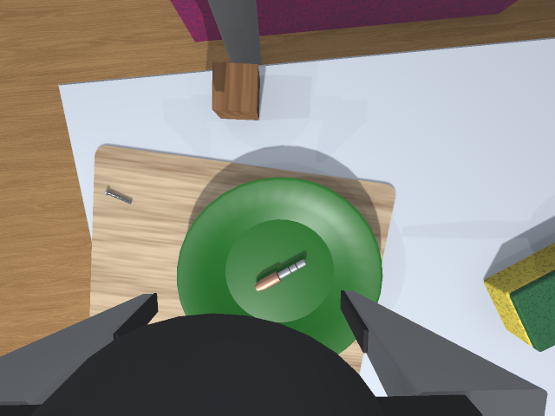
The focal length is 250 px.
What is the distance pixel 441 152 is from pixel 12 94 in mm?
1159

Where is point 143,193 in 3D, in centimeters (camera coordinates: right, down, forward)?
(-12.8, -1.4, 24.2)

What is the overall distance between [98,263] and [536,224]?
1.449 ft

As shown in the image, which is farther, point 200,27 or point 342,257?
point 200,27

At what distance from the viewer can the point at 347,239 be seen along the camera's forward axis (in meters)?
0.240

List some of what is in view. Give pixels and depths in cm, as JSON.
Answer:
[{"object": "bolt", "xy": [109, 193], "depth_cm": 23.7}, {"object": "plug", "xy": [277, 276], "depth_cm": 24.3}, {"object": "block", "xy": [236, 90], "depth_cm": 19.8}, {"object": "plate", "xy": [273, 243], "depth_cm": 24.7}]

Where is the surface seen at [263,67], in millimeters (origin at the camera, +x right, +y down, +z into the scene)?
(-13, -128, 229)

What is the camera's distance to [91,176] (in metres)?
0.240

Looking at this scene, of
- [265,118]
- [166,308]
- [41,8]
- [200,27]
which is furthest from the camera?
[41,8]

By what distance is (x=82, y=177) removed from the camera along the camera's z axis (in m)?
0.240

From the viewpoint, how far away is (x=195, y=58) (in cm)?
78.1

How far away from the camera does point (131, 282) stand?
10.01 inches

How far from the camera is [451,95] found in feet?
0.775

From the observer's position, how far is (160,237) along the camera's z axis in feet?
0.815

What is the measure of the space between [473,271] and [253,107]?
0.273 metres

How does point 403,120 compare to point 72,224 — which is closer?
point 403,120

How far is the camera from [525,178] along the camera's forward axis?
0.250 m

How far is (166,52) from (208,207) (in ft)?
2.571
